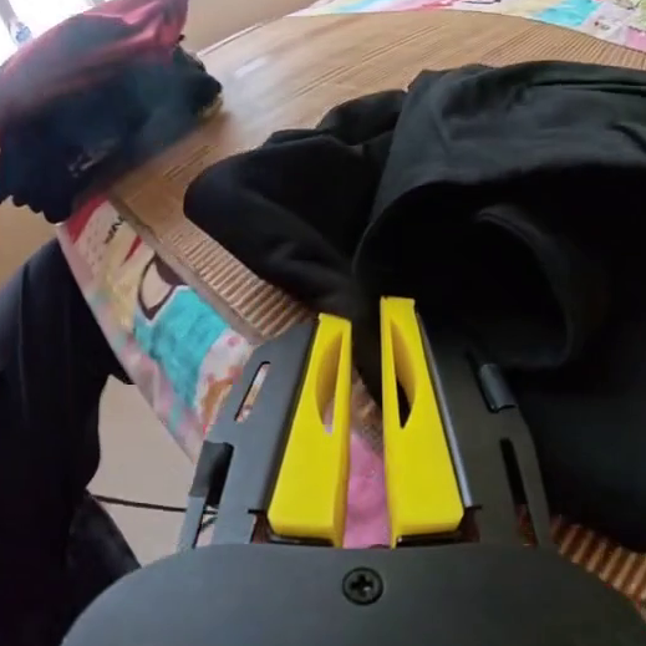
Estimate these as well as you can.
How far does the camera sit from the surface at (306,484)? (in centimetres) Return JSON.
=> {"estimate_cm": 6.6}
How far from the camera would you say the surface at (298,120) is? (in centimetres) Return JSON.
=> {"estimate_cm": 37.9}
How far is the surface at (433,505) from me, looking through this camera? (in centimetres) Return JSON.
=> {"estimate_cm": 5.9}
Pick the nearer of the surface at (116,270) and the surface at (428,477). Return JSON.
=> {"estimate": "surface at (428,477)"}
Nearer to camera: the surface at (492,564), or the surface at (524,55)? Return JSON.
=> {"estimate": "surface at (492,564)"}
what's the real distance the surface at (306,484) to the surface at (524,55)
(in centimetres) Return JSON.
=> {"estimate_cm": 60.1}
